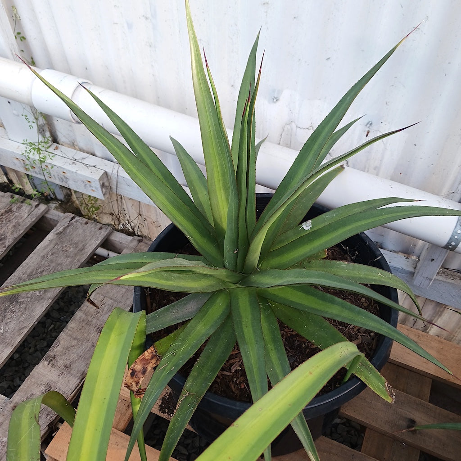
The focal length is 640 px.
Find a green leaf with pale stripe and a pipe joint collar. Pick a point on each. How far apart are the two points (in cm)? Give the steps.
Green leaf with pale stripe: at (343, 314), depth ≈ 98.3 cm
Pipe joint collar: at (51, 98), depth ≈ 148.1 cm
Offset in the image plane ≈ 72.9 cm
Depth offset = 148.1 - 98.3 = 49.8 cm
Total distance = sqrt(offset in the image plane^2 + depth offset^2) = sqrt(72.9^2 + 49.8^2) = 88.3 cm
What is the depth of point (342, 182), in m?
1.315
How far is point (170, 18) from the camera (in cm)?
132.4
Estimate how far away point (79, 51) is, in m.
1.503
